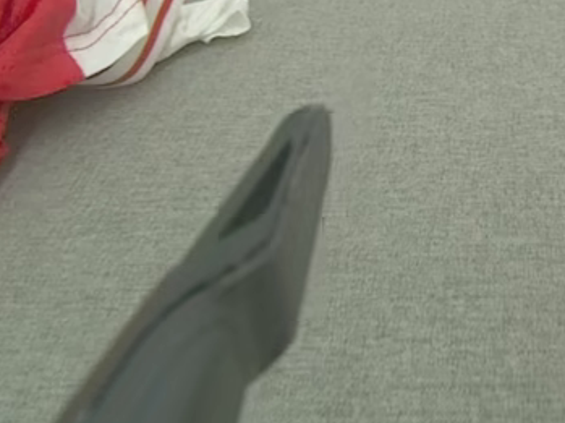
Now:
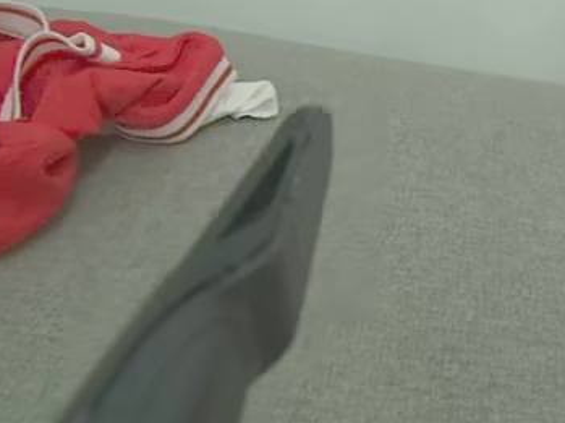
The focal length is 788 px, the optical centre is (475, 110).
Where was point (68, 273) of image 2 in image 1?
[9, 250]
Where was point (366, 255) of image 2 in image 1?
[352, 180]
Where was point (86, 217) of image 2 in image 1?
[32, 182]
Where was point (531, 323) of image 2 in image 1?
[554, 236]
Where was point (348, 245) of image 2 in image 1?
[331, 171]
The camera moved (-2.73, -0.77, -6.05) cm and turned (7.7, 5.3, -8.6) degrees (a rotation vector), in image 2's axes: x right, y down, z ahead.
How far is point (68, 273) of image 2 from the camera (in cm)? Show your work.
In image 1: (9, 250)
Lens distortion: too large to triangulate
Depth by eye ≈ 28.2 cm
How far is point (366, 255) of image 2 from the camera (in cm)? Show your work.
In image 1: (352, 180)
Lens distortion: small
With the camera's turn undone = (352, 180) rotated by (-7.7, -5.3, 8.6) degrees = (255, 265)
Parallax in x = 255 - 366 = -111 px
Pixels from centre = 255 - 475 = -220 px
Depth = (focal length × move right - pixels from centre × move ahead) / parallax = (788 × (-2.73) - (-220) × (-6.05)) / (-111) = (-2151.24 - 1331) / (-111) = -3482.24 / (-111) = 31.4 cm
